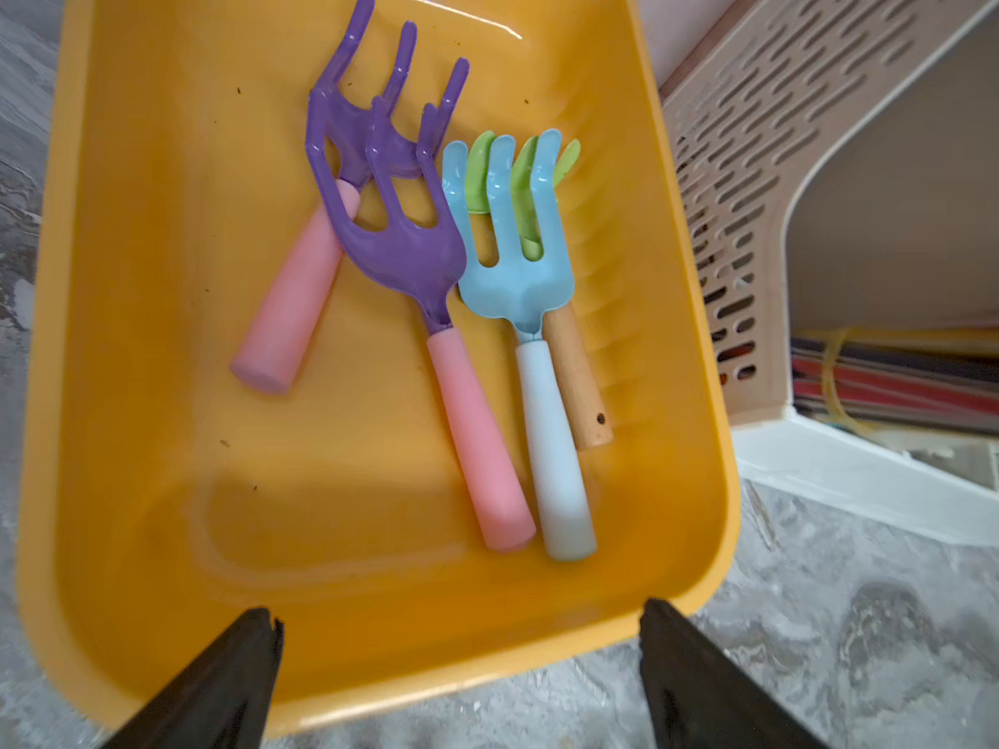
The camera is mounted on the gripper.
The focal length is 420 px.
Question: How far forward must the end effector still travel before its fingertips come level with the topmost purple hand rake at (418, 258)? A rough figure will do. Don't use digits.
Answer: fifteen centimetres

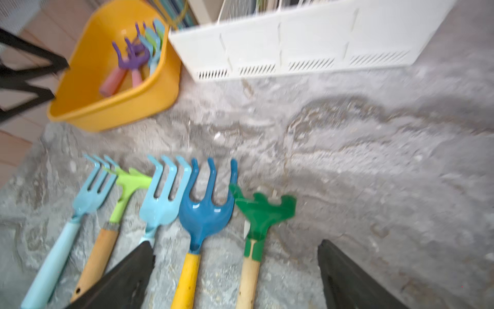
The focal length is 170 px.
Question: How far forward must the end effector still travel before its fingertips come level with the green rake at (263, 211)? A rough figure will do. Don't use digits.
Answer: nine centimetres

